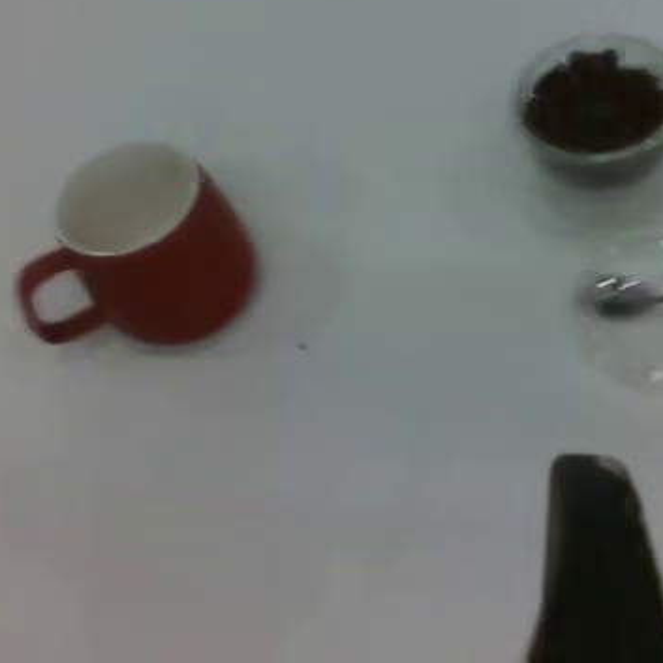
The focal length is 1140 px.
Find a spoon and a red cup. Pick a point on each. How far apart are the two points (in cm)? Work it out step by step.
Spoon: at (616, 295), depth ~ 57.7 cm
Red cup: at (153, 239), depth ~ 55.5 cm
Offset across the image ~ 23.2 cm
Depth offset = 57.7 - 55.5 = 2.2 cm
Distance = sqrt(offset across the image**2 + depth offset**2) = sqrt(23.2**2 + 2.2**2) = 23.3 cm
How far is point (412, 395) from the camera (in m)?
0.568
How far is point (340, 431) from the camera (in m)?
0.566
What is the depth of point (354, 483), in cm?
54.7
